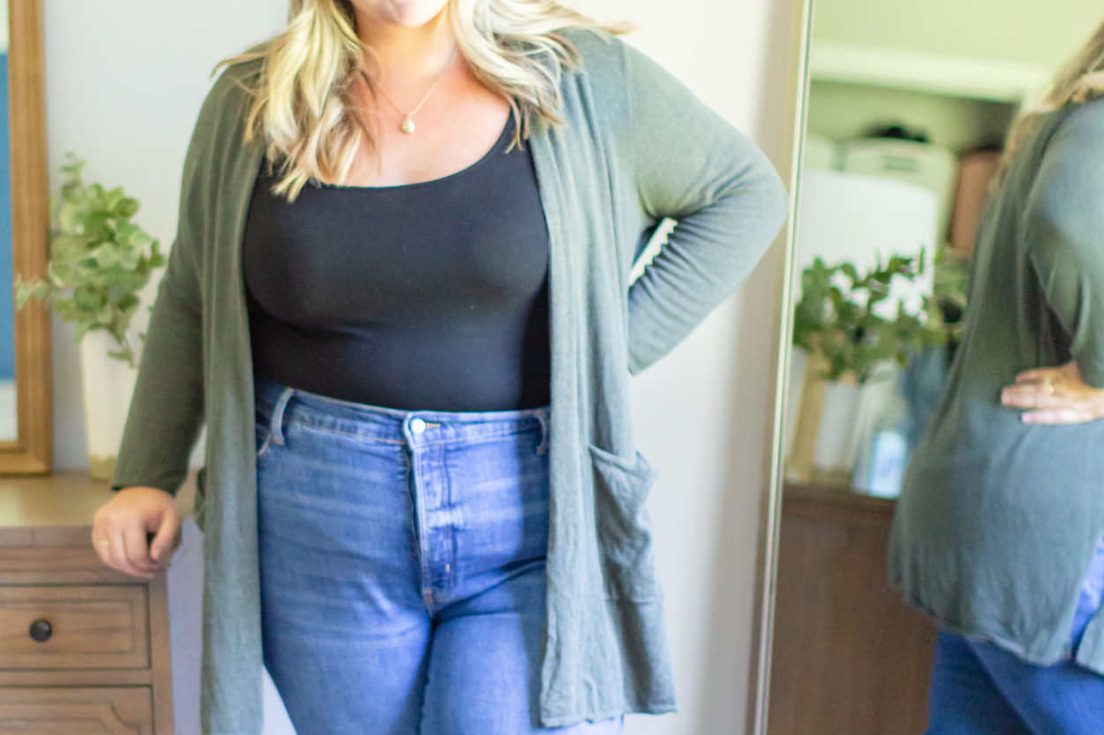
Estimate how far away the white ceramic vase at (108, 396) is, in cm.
227.5
